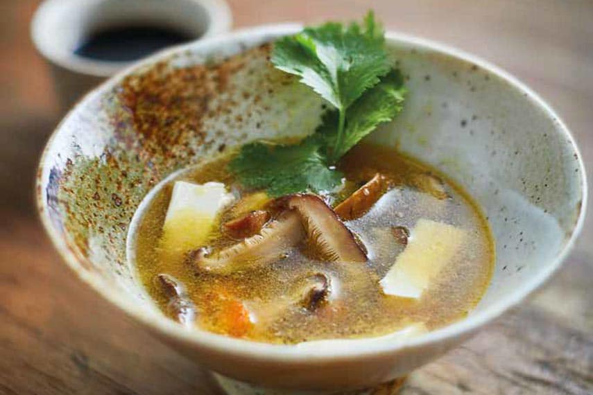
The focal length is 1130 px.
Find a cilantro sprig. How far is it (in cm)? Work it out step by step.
Pixel: (348, 98)
Edges: (273, 195), (377, 23)
Apparent size = sqrt((377 - 273)**2 + (195 - 23)**2) = 201 px
Physical size ~ 6.1 cm
Distance from the camera = focal length * physical size / apparent size = 1130 * 6.1 / 201 = 34.3 cm
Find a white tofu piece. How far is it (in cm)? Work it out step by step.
Pixel: (422, 258)
Edges: (390, 294), (451, 225)
Apparent size = sqrt((451 - 390)**2 + (294 - 225)**2) = 92 px
Physical size ~ 2.5 cm
Distance from the camera = focal length * physical size / apparent size = 1130 * 2.5 / 92 = 30.7 cm
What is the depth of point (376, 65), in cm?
33.9
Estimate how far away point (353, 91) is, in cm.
33.9
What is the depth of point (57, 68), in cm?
38.3
